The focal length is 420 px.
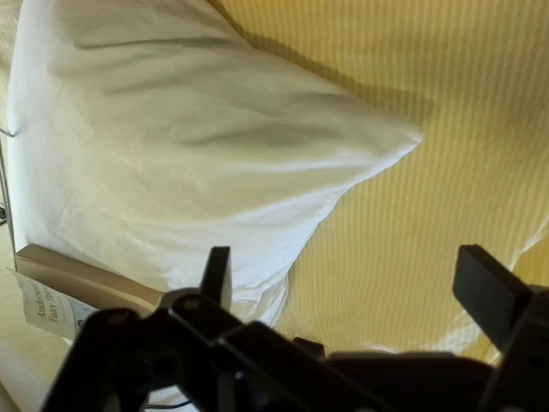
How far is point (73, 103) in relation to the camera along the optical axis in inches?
15.24

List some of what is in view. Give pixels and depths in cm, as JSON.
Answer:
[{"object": "book", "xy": [87, 280], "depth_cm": 46.9}, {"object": "pillow", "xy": [155, 142], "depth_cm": 38.0}]

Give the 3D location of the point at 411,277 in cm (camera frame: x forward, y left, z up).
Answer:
(51.9, -16.8, -8.8)

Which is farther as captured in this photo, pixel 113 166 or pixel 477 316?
pixel 113 166

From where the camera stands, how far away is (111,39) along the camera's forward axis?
38.1 centimetres

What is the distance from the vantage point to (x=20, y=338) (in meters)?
0.990

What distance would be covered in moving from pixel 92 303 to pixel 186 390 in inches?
16.34

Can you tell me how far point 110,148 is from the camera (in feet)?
1.274

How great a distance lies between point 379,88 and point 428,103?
5.1cm

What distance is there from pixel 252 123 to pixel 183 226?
4.70 inches

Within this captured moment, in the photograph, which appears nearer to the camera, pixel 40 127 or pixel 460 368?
pixel 460 368

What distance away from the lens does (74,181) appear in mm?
413

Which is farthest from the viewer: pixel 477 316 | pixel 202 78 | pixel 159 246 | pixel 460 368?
pixel 159 246

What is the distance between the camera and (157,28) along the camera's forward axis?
0.393 meters

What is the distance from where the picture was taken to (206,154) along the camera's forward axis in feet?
1.243

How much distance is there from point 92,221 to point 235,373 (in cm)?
38.1

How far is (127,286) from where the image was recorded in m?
0.474

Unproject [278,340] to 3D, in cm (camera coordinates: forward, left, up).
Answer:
(9.3, -0.1, -3.0)
